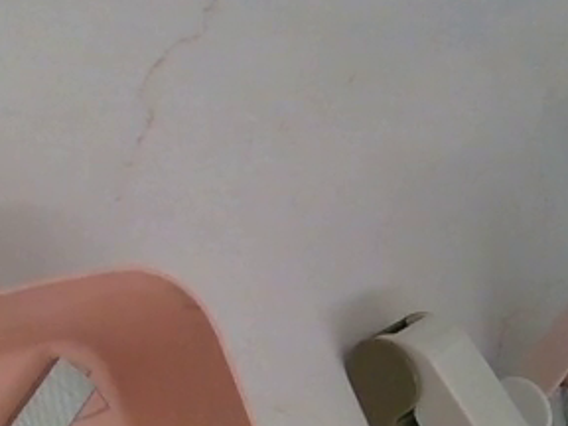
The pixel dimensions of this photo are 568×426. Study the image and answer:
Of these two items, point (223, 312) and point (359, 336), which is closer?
point (223, 312)

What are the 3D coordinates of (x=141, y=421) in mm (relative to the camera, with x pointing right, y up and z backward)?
(-37, -54, -194)

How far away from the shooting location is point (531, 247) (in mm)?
342

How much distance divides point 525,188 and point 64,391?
238mm

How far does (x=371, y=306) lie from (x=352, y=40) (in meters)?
0.11

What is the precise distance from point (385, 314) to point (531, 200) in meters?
0.12

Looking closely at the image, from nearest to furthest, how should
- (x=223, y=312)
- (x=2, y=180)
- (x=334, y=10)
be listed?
(x=2, y=180) < (x=223, y=312) < (x=334, y=10)

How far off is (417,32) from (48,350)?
221 mm

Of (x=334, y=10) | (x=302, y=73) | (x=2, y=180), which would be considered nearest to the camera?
(x=2, y=180)

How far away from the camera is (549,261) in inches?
13.67

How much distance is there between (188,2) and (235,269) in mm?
93

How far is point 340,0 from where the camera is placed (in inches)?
12.56

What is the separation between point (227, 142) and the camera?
0.840ft

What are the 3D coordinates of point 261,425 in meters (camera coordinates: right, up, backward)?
(-0.007, -0.063, -0.225)

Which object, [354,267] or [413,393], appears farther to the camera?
[354,267]

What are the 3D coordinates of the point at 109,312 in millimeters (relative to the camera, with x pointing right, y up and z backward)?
(-41, -23, -179)

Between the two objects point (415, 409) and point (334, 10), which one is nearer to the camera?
point (415, 409)

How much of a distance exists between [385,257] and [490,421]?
0.07 metres

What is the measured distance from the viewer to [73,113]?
0.22 m

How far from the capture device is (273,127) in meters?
0.27

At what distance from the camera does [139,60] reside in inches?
9.65

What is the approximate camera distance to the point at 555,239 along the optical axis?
14.00 inches

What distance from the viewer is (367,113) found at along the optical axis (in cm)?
30.6
